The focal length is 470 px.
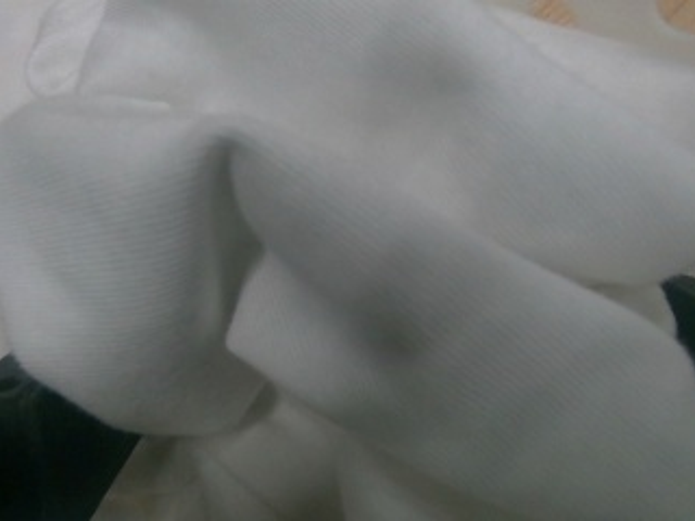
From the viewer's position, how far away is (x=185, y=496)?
0.297 ft

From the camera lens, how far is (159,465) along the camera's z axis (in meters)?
0.091

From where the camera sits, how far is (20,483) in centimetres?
5.9

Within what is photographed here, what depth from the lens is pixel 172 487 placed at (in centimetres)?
9.1

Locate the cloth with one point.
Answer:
[370, 218]
